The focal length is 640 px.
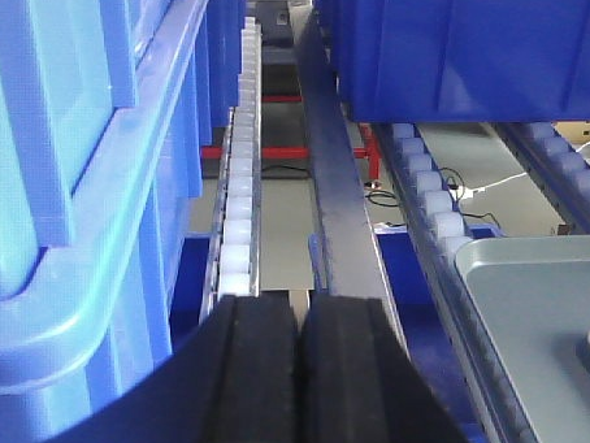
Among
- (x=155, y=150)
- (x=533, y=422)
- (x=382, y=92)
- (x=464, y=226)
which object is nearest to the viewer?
(x=155, y=150)

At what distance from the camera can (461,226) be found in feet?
1.687

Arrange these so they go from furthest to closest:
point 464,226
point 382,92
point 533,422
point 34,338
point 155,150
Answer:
point 382,92
point 464,226
point 533,422
point 155,150
point 34,338

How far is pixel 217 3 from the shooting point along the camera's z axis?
630 mm

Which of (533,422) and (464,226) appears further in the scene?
(464,226)

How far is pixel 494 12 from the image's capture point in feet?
1.959

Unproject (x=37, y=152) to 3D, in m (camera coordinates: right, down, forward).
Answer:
(-0.073, -0.020, 0.181)

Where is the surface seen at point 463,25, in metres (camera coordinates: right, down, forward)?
(0.158, -0.184, 0.603)

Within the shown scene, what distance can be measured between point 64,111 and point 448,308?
312mm

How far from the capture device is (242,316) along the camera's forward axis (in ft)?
0.344

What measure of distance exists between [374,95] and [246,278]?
0.277 meters

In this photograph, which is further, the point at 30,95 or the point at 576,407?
the point at 576,407

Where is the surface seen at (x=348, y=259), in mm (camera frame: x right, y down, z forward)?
(39, 27, 462)

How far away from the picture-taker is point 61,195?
7.35 inches

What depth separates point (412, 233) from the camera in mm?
546

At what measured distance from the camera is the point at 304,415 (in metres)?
0.084

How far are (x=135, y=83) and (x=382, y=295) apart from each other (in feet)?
0.735

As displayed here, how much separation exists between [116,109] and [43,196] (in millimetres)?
95

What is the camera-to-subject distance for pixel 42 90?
176 millimetres

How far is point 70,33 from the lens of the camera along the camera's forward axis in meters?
0.219

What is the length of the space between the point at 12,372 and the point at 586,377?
31.8 cm

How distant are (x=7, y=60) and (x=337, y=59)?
63.3 centimetres

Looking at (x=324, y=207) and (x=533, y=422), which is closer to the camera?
(x=533, y=422)
